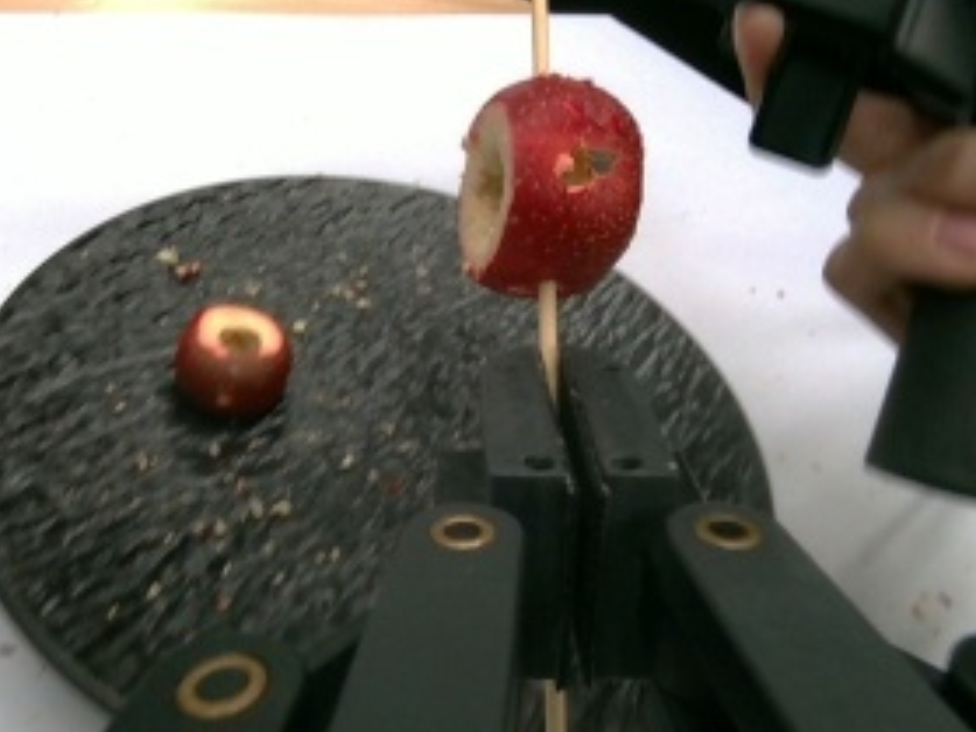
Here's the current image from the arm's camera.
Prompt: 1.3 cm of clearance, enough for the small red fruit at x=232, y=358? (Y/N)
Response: N.

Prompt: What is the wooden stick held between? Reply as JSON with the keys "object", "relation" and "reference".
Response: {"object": "wooden stick", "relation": "between", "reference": "black gripper jaws"}

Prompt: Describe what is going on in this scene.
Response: A black gripper is holding a thin wooden stick with a cut red fruit pushed onto it. Below is a round, dark, textured plate with another red fruit and some scattered crumbs, all on a white surface. Part of a hand holding a black device shows at the right.

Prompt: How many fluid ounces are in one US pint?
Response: 16 fluid ounces

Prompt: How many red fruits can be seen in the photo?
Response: Two

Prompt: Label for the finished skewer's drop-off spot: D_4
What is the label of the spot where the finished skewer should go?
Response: D_4

